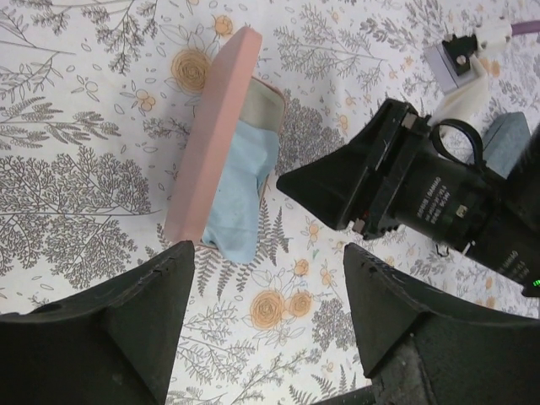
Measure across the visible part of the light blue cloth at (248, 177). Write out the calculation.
Physical size ≈ 13.0 cm
Opposite edges: (225, 258), (263, 130)
Size in the image = √((263 - 225)² + (258 - 130)²) = 134 px
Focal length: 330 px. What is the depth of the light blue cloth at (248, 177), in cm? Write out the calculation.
Depth = focal length × physical size / size in the image = 330 × 13.0 / 134 = 32.0 cm
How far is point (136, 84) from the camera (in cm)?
26.8
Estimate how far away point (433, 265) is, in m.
0.476
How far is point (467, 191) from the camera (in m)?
0.211
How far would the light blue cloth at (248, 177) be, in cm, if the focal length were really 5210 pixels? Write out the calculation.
Depth = focal length × physical size / size in the image = 5210 × 13.0 / 134 = 505.4 cm
